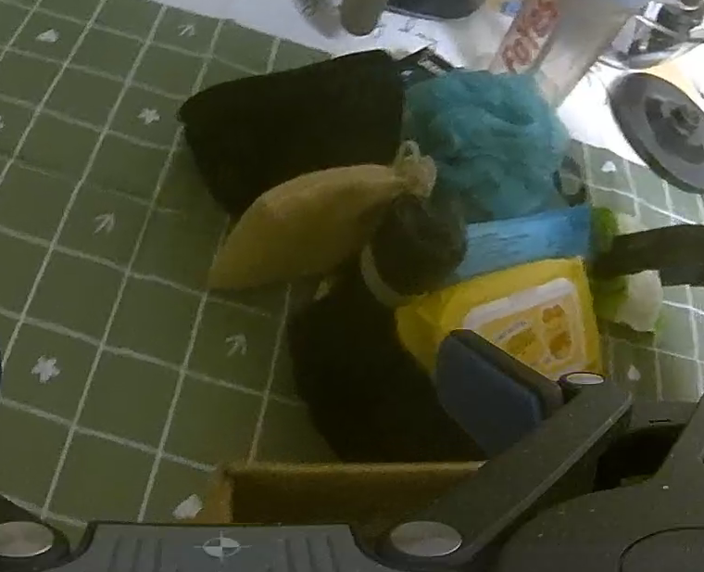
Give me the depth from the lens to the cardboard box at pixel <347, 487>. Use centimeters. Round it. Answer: That's 20cm.
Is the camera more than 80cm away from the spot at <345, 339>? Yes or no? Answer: No.
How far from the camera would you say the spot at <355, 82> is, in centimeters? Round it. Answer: Close to 35cm.
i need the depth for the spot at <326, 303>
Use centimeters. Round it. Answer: About 35cm.
